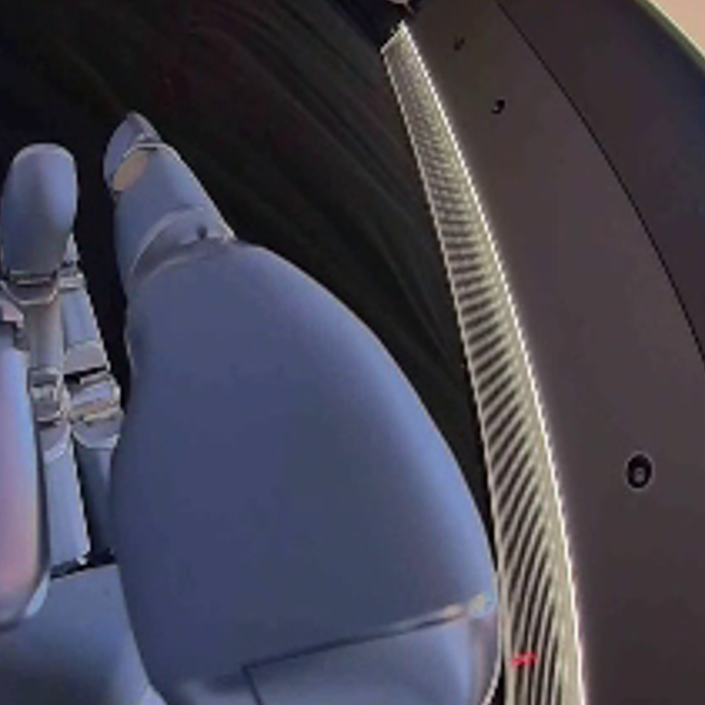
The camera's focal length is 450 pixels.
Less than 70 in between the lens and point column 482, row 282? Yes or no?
No

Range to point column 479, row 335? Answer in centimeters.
210.5 cm

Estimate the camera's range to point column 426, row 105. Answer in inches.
104.6 in

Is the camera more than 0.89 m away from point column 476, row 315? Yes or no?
Yes

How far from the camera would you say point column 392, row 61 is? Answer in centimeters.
295.3 cm

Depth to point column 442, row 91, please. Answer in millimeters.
2607 mm

